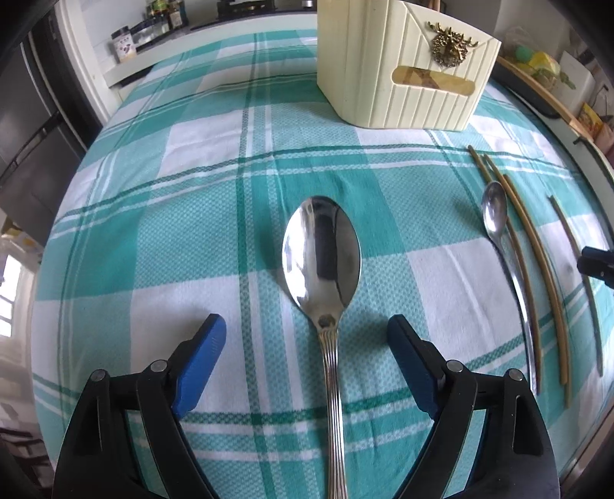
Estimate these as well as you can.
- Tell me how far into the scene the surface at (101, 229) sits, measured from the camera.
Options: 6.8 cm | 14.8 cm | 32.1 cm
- 14.8 cm
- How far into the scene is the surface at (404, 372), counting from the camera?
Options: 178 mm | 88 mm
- 88 mm
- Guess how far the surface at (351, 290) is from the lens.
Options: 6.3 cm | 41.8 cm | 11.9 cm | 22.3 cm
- 11.9 cm
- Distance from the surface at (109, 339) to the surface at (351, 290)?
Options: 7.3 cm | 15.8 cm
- 15.8 cm
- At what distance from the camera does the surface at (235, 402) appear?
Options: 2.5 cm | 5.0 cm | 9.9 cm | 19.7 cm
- 9.9 cm
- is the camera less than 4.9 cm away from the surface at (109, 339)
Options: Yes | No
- No
